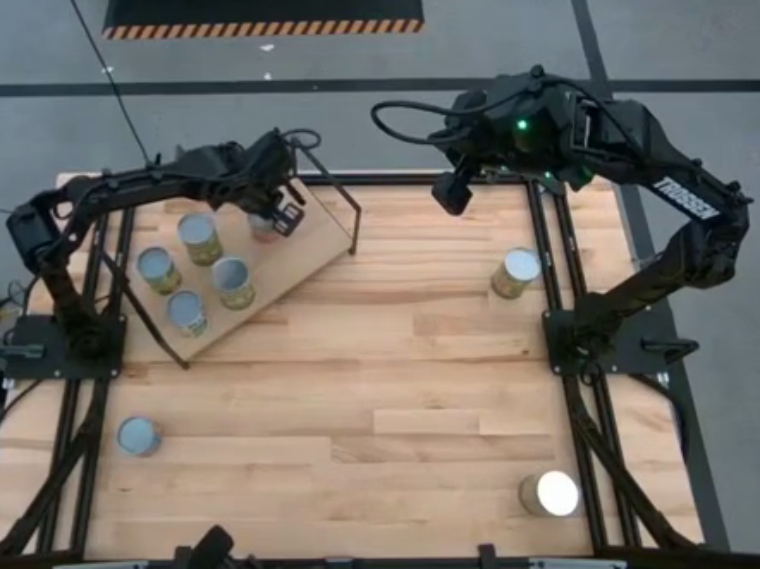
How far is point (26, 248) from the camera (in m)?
0.684
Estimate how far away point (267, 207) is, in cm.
96.4
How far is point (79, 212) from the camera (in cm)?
68.7
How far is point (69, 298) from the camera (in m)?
0.831
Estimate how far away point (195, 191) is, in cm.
78.5
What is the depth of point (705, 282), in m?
0.688
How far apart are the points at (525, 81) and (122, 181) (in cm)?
50.8
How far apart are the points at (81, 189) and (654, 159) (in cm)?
65.4
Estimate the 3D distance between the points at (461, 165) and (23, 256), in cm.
55.8
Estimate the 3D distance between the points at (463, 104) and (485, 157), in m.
0.073
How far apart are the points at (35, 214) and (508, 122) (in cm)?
58.6
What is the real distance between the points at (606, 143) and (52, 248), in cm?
64.6
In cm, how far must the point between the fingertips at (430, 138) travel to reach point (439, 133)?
2.1
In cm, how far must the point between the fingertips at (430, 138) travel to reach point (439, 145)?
3.8
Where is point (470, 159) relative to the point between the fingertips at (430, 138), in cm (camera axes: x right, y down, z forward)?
3.6, 4.1, -7.1
